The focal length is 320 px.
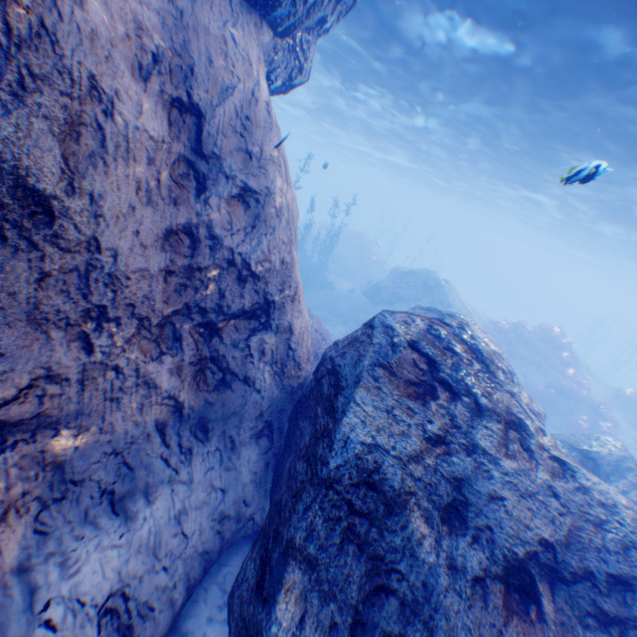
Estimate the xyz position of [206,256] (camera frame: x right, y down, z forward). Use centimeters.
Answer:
(-157, -87, 448)

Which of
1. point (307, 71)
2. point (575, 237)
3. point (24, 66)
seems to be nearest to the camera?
point (24, 66)

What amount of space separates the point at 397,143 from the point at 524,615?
98.7ft

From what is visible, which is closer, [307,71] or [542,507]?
[542,507]

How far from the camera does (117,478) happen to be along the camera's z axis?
12.7 ft

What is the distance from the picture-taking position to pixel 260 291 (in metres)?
5.22

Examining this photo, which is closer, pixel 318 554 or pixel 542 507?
pixel 318 554

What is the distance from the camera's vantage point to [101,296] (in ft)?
11.2

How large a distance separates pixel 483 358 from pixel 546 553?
2.70 m

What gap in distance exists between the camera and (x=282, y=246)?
535cm

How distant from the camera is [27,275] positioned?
2859 mm

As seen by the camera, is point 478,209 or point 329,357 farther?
point 478,209

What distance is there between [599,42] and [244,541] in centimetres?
1385

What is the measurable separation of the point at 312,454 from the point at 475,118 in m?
18.2

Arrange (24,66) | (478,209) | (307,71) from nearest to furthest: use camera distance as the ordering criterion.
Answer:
1. (24,66)
2. (307,71)
3. (478,209)

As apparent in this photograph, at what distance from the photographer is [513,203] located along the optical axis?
30.4 metres

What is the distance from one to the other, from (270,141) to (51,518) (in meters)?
5.62

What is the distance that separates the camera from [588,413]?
20.2m

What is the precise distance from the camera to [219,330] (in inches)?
194

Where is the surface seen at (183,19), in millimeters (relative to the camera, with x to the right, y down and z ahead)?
(-1685, -3738, 3980)

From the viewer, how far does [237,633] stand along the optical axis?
125 inches

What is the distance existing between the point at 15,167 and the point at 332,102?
25.7 m

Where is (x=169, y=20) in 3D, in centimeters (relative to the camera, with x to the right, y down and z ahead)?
(-178, -357, 382)
